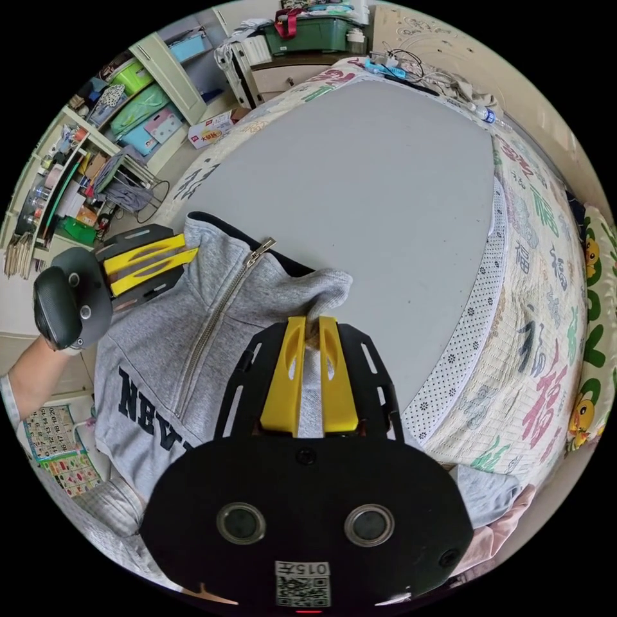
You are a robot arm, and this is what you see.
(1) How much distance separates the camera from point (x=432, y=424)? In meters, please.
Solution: 0.205 m.
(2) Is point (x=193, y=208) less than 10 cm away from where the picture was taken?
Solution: No.
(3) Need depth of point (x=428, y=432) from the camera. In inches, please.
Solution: 8.0 in.
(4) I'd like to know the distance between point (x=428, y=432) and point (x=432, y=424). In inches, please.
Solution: 0.5 in.
